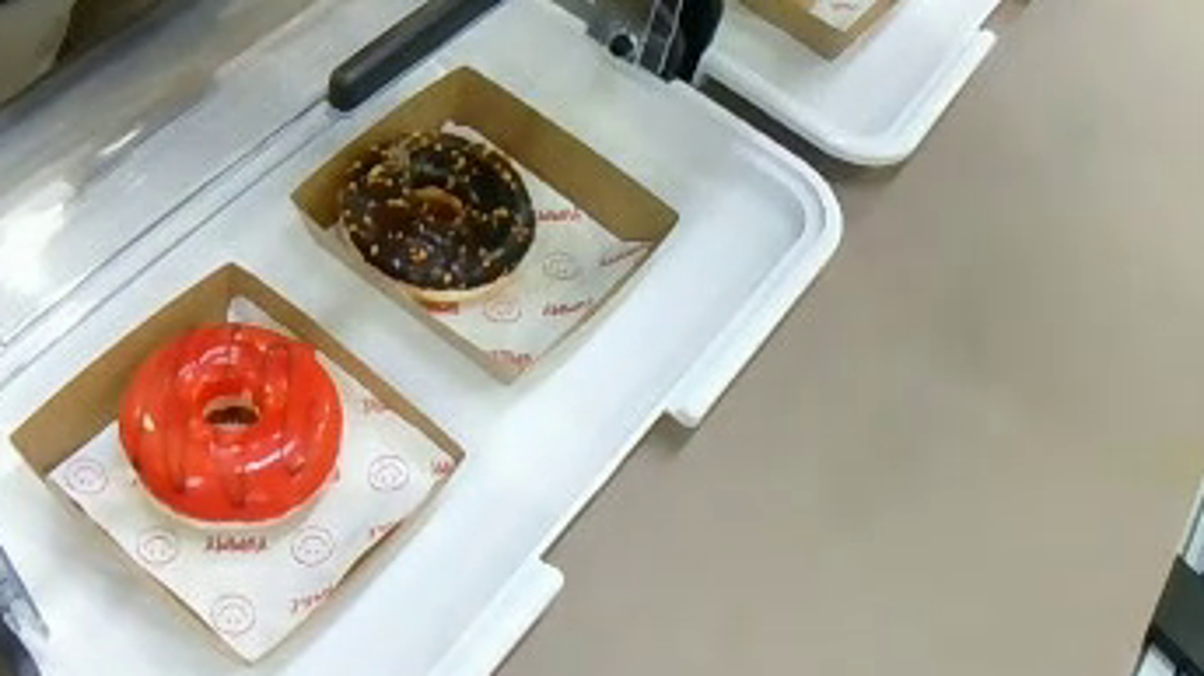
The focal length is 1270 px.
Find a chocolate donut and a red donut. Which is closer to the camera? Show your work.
Chocolate donut: at (435, 204), depth ≈ 59.5 cm
Red donut: at (232, 422), depth ≈ 51.2 cm
Compare the depths: 51.2 < 59.5
Closer to the camera: red donut
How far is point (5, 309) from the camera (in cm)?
35.5
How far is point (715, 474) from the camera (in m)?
0.585
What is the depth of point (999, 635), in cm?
57.6
